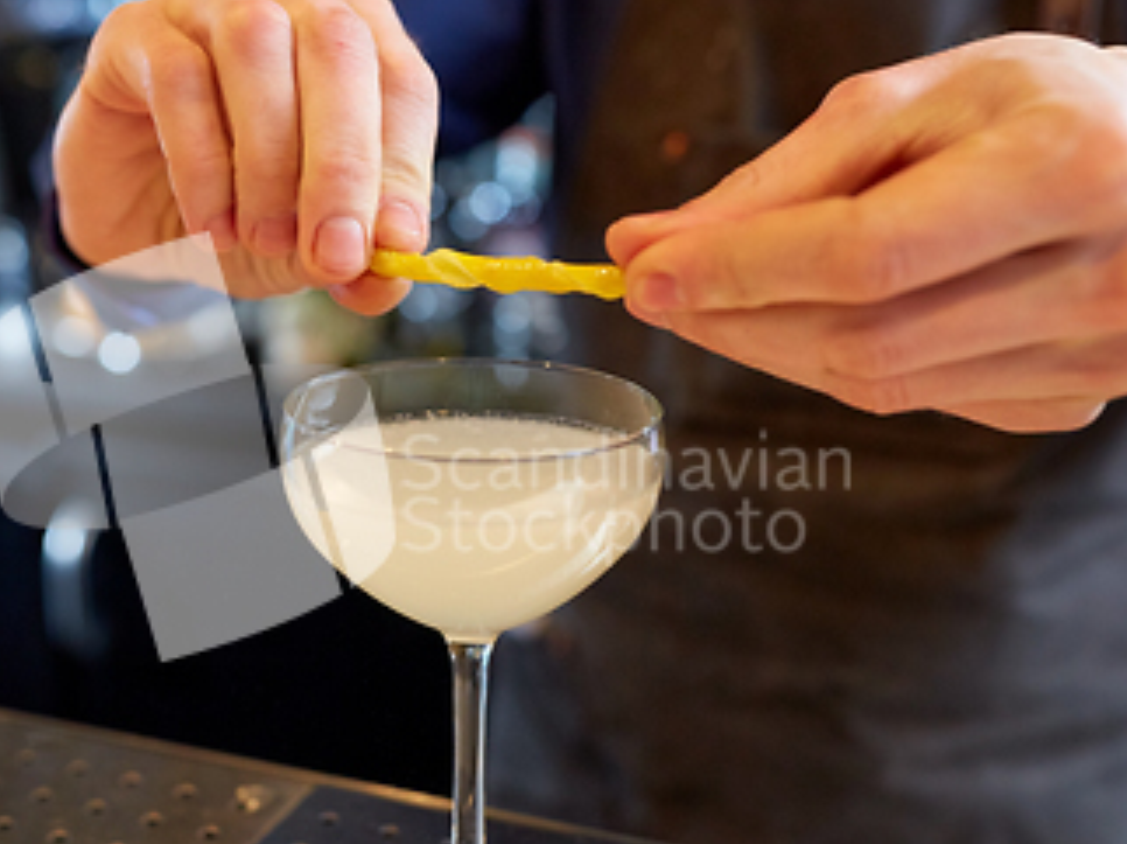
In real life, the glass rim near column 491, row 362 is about 100 millimetres long.
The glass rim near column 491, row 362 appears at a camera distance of 634 millimetres.
